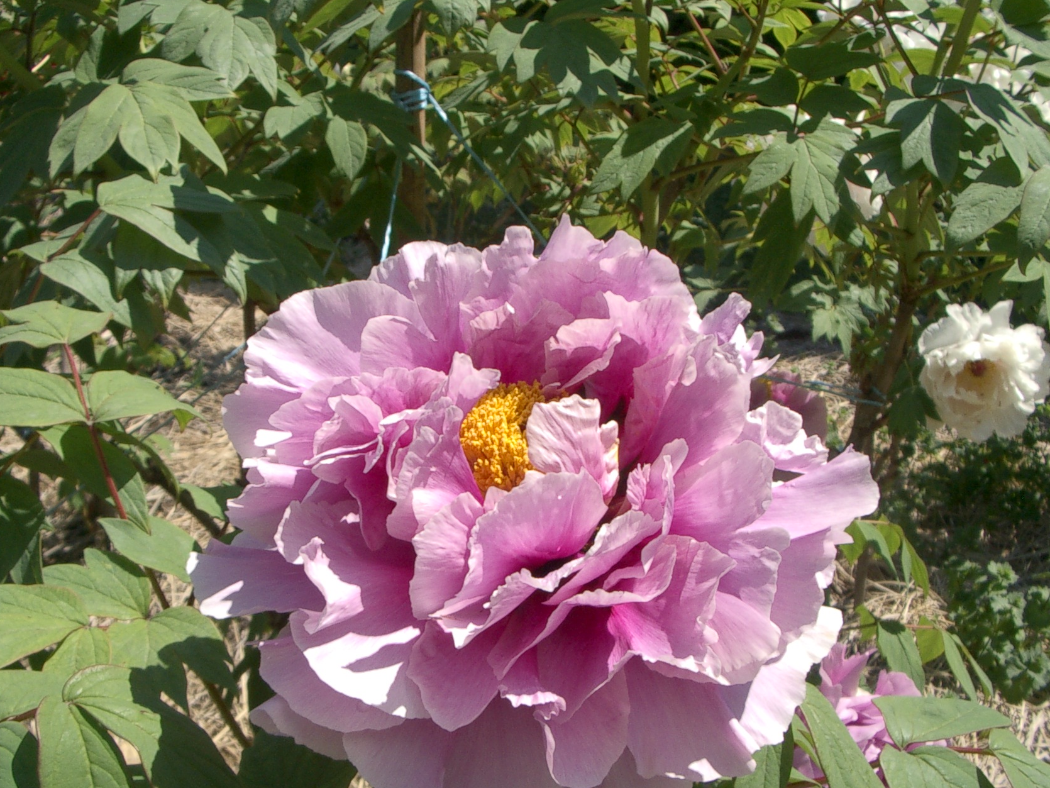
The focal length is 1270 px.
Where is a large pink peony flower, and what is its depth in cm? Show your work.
Location: (528, 536)
Endpoints: (249, 361), (801, 700)
Apparent size = √((801 − 249)² + (700 − 361)²) = 648 px
Actual size ≈ 17.0 cm
Distance from the camera = focal length × actual size / apparent size = 1270 × 17.0 / 648 = 33.3 cm
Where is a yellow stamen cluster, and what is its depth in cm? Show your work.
Location: (499, 434)
Endpoints: (484, 493), (512, 384)
Apparent size = √((512 − 484)² + (493 − 384)²) = 113 px
Actual size ≈ 3.1 cm
Distance from the camera = focal length × actual size / apparent size = 1270 × 3.1 / 113 = 34.8 cm
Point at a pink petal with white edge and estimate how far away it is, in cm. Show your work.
Location: (322, 332)
Endpoints: (247, 367), (399, 294)
Apparent size = √((399 − 247)² + (367 − 294)²) = 169 px
Actual size ≈ 5.0 cm
Distance from the camera = focal length × actual size / apparent size = 1270 × 5.0 / 169 = 37.6 cm
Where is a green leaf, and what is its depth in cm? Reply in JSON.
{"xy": [171, 756], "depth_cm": 37.0}
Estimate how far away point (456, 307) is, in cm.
36.7
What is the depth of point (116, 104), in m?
0.523
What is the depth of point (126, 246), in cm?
51.8
